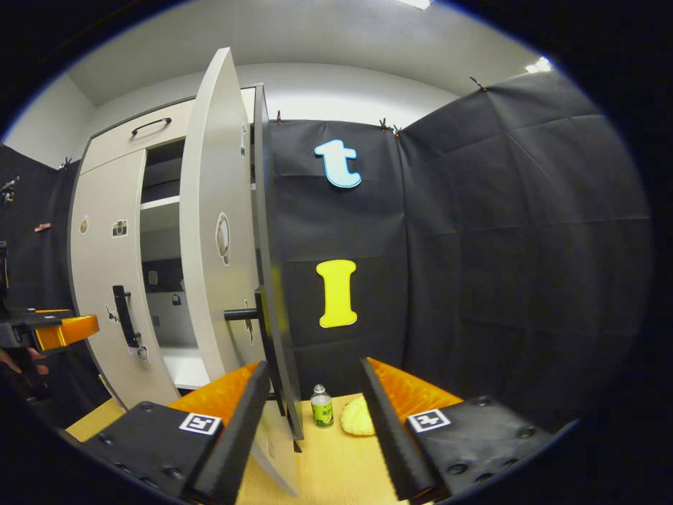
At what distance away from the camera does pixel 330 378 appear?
33.26 inches

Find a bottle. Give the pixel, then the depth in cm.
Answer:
(321, 406), 47.4 cm

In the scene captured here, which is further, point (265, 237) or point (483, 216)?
point (483, 216)

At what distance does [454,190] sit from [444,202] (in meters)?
0.074

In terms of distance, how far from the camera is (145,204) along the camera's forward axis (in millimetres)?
333

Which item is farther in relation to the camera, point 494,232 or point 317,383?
point 317,383

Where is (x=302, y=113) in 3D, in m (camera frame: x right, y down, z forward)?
(-0.145, -0.784, 0.951)

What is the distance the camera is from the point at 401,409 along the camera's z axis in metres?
0.075

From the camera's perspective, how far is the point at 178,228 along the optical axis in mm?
578

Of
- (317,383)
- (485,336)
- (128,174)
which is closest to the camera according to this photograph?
(128,174)

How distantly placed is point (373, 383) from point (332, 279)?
766 millimetres

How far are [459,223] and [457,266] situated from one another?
0.580ft

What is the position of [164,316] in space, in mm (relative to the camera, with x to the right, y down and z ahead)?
(-525, 224, 544)

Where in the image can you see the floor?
[339, 462]

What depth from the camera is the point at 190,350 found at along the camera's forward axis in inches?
19.56

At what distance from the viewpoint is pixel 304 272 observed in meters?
0.831

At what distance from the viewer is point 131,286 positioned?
0.295 meters

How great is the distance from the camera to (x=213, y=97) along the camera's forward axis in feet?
0.443

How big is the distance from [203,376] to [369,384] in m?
0.427
